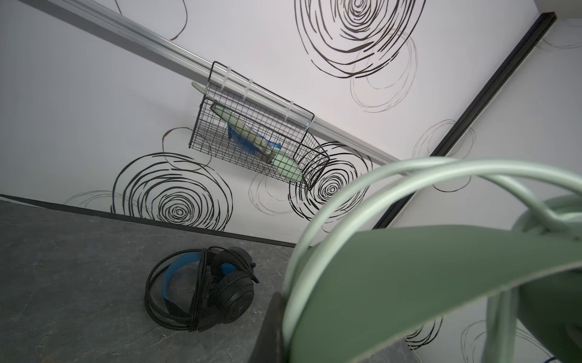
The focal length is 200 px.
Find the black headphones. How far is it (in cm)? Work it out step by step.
Location: (223, 296)
Opposite edges: (196, 249), (206, 329)
Span in pixels = sqrt((206 - 196)^2 + (329 - 249)^2) = 81 px
True span: about 16.8 cm
Distance = focal length * true span / span in pixels = 200 * 16.8 / 81 = 41.5 cm
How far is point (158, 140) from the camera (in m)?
0.514
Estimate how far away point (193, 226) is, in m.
0.653
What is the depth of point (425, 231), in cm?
7.5
